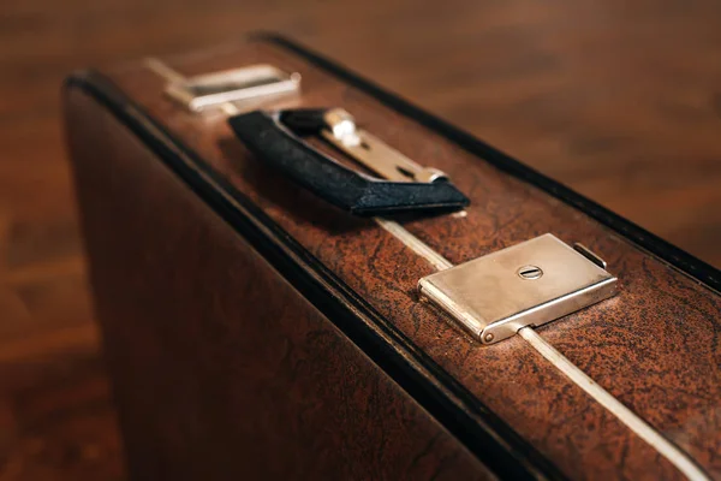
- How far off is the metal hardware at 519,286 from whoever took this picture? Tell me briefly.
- Approximately 40.6 centimetres.
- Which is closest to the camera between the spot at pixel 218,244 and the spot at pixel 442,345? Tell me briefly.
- Should be the spot at pixel 442,345.
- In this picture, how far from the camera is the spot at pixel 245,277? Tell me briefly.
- 45.5 centimetres.
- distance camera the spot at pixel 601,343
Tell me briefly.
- About 39.4 centimetres from the camera.
